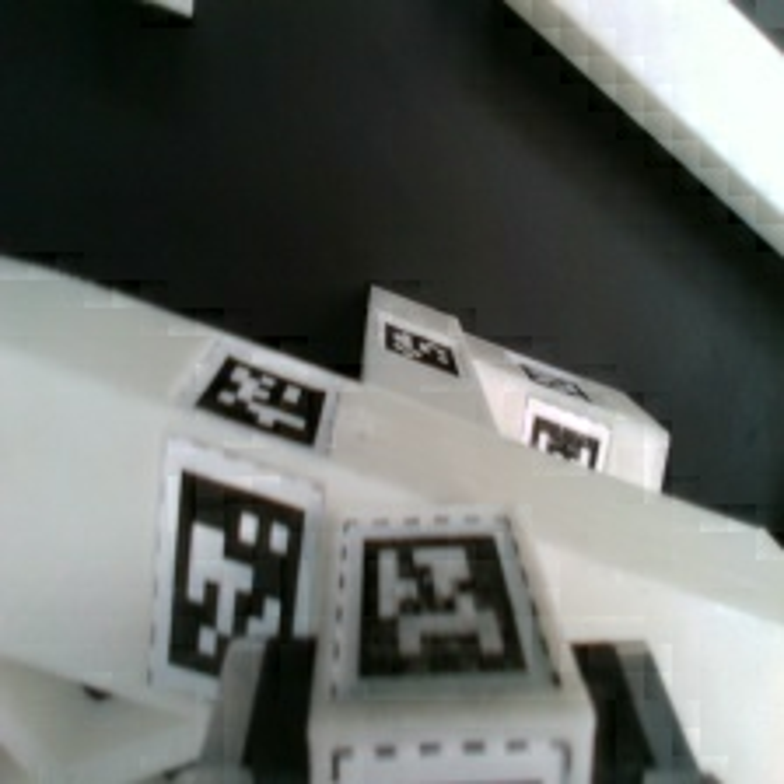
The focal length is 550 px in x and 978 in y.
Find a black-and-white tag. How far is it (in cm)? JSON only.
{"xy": [236, 540], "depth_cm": 9.5}
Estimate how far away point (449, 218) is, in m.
0.18
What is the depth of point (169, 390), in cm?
9.7
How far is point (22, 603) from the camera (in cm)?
9.7
